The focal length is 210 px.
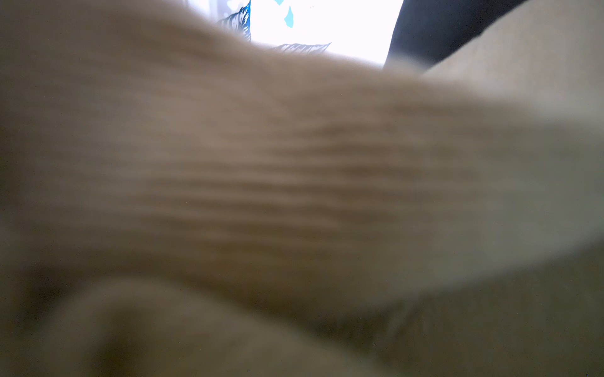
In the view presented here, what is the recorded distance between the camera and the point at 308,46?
1.433 feet

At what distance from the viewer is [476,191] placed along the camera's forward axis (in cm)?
6.7

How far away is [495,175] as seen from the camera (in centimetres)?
6.7

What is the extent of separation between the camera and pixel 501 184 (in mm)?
67

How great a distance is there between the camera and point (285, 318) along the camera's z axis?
2.60 inches

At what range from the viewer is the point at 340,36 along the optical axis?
0.42 metres

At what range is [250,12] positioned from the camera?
39.7 cm

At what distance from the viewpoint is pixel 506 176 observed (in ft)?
0.22
